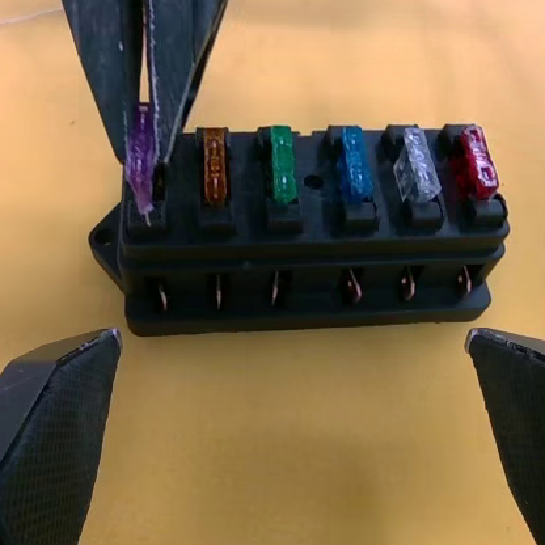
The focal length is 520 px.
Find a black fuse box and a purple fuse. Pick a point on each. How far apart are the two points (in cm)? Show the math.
Black fuse box: pixel (304, 241), depth ≈ 11.5 cm
Purple fuse: pixel (142, 161), depth ≈ 10.0 cm
Difference across the image ≈ 3.6 cm
Depth difference = 11.5 − 10.0 = 1.5 cm
Straight-line distance = √(difference across the image² + depth difference²) = √(3.6² + 1.5²) = 3.9 cm
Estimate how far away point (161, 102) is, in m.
0.10
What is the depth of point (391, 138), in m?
0.13
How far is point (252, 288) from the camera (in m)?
0.12
